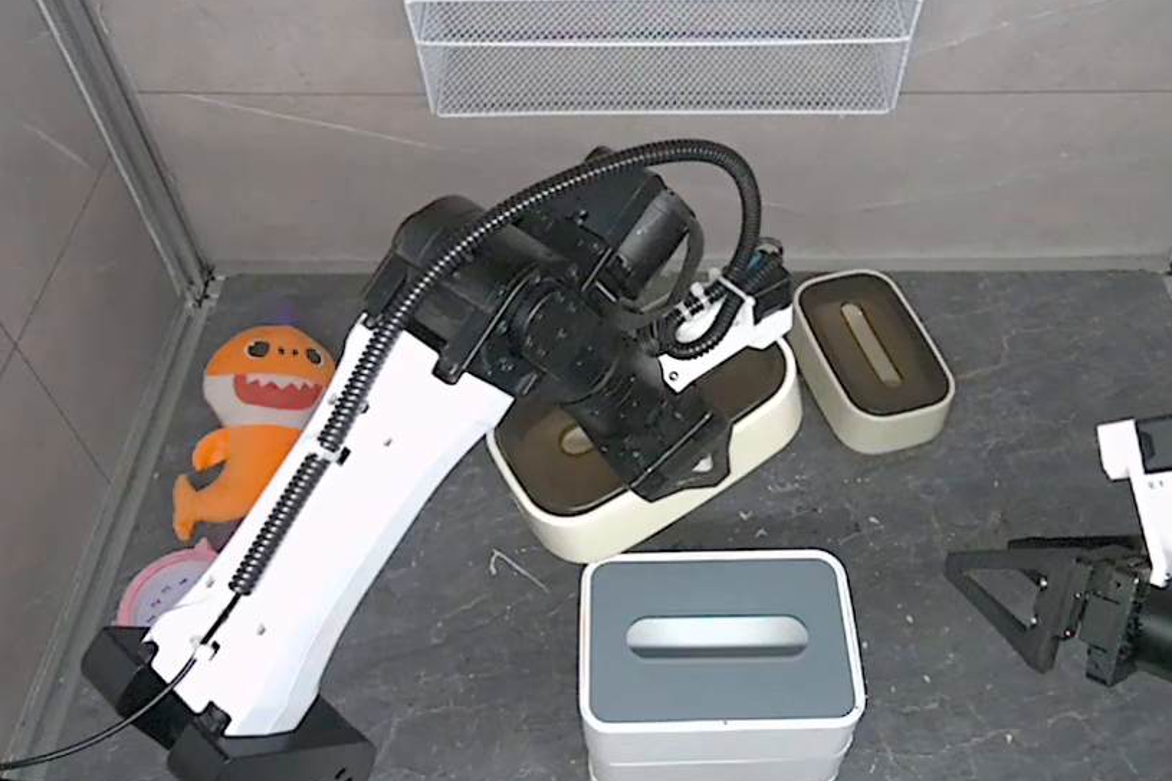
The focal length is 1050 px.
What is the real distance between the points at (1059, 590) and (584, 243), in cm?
30.7
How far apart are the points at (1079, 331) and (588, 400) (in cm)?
81.9
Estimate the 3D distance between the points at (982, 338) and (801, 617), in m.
0.58
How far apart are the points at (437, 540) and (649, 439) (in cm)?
48.7
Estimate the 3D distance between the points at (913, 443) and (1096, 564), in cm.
50.9
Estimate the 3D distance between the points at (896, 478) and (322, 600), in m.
0.72
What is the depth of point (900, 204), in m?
1.21
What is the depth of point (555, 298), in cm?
44.8
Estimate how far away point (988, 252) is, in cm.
124.8
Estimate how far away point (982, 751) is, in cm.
88.1
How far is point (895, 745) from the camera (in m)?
0.88
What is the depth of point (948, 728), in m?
0.89
